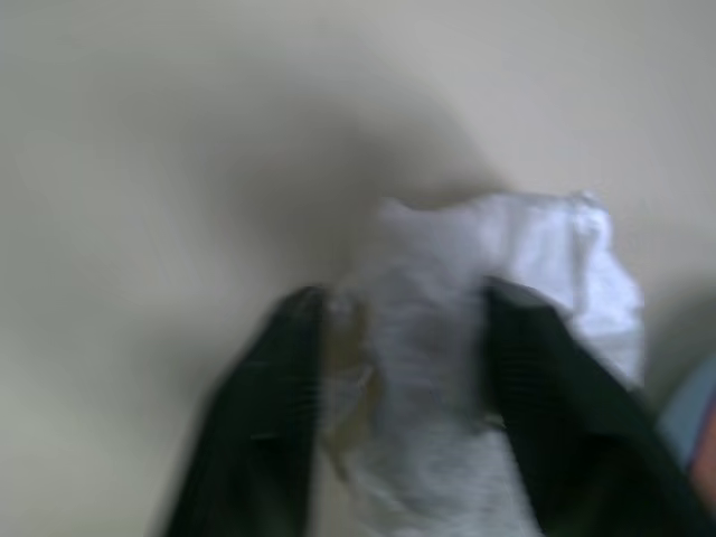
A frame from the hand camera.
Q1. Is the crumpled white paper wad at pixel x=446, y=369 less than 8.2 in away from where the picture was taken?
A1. yes

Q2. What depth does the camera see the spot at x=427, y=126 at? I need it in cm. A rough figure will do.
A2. 14 cm

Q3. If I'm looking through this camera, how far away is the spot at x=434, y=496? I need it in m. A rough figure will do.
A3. 0.09 m

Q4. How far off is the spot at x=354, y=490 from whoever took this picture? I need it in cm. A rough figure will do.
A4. 9 cm

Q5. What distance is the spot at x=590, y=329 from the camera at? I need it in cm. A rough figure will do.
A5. 10 cm

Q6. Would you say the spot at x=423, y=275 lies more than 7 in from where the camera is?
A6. no

